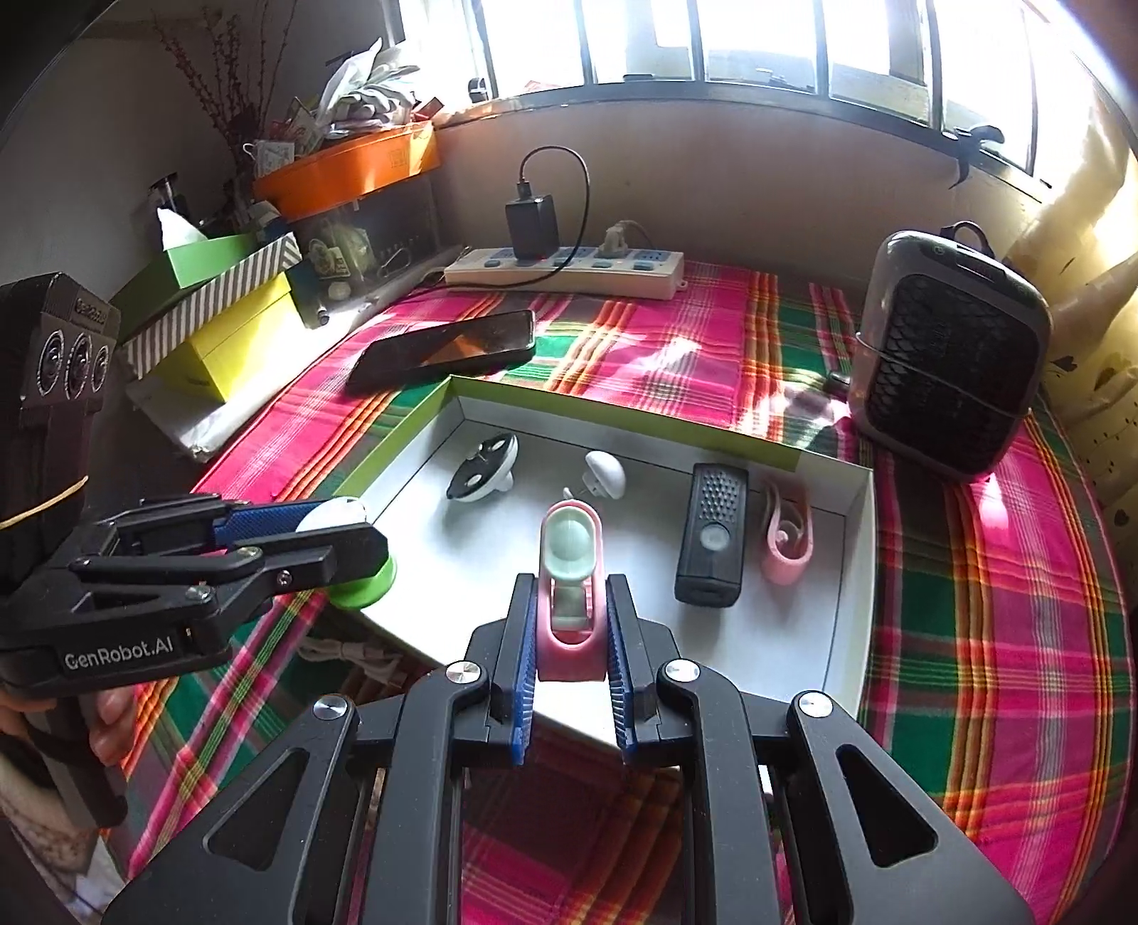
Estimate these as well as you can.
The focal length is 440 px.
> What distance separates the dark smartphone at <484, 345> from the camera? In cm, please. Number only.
32.8
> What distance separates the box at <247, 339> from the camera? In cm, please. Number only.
38.1
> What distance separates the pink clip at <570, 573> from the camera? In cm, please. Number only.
11.0
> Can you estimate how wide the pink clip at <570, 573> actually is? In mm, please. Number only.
17
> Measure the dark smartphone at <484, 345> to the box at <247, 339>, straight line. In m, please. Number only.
0.306
